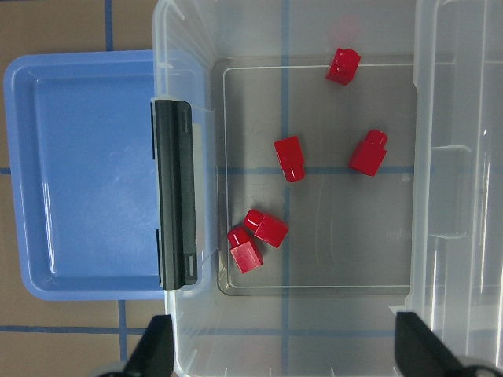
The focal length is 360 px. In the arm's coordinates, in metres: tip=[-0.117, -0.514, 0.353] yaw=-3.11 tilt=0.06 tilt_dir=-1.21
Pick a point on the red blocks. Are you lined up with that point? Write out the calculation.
Red blocks: at (289, 159)
Where the gripper would land: (269, 219)
Offset right in the picture ≈ 0.027 m
Offset up in the picture ≈ 0.079 m
Picture right, in the arm's axes = (cos(yaw), sin(yaw)) = (cos(-3.11), sin(-3.11)) = (-1.000, -0.032)
Picture up, in the arm's axes = (-sin(yaw), cos(yaw)) = (0.032, -1.000)
Move = offset right · picture right + offset up · picture up = 0.027 · (-1.000, -0.032) + 0.079 · (0.032, -1.000) = (-0.024, -0.080) m
Goal = tip + move = (-0.117, -0.514) + (-0.024, -0.080) = (-0.141, -0.594) m
Length of the move = √((-0.024)² + (-0.080)²) = 0.084 m
Lined up (within 0.02 m)? 0.084 ≥ 0.02, so no
